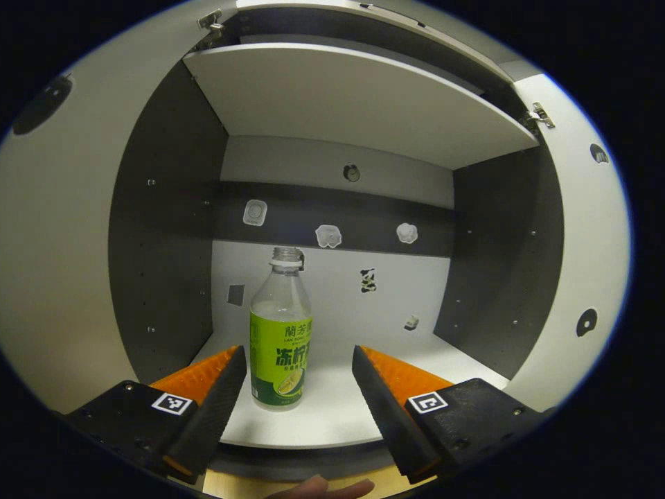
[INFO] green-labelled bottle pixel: 280,333
